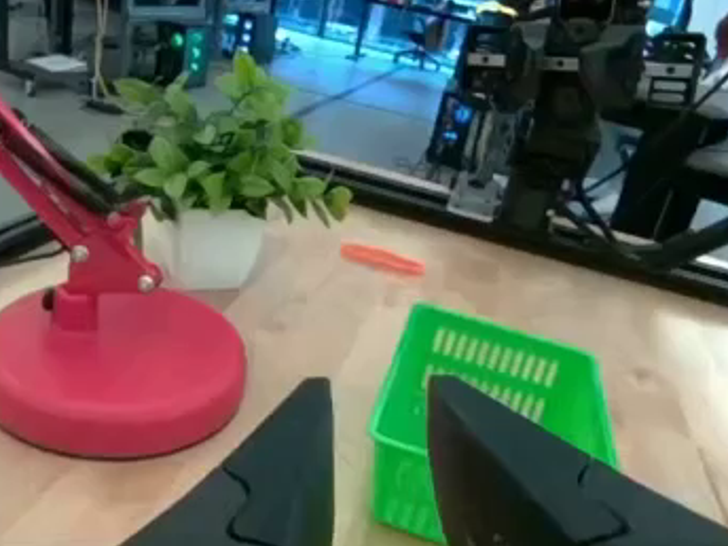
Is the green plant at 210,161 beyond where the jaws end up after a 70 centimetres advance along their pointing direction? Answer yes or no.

no

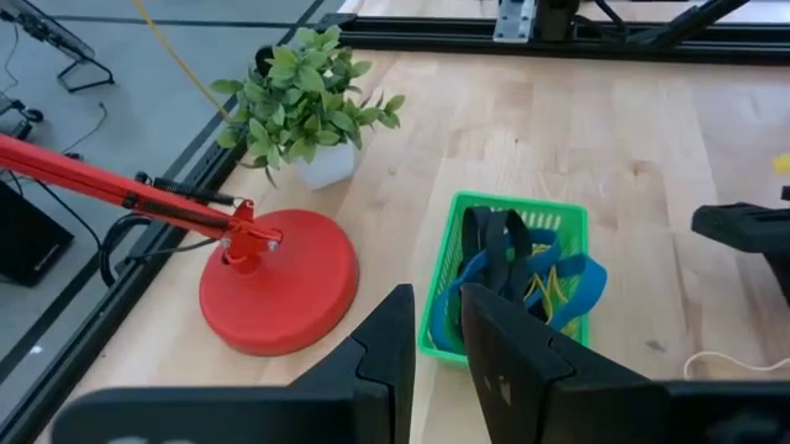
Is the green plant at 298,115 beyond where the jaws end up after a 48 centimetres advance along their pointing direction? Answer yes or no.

no

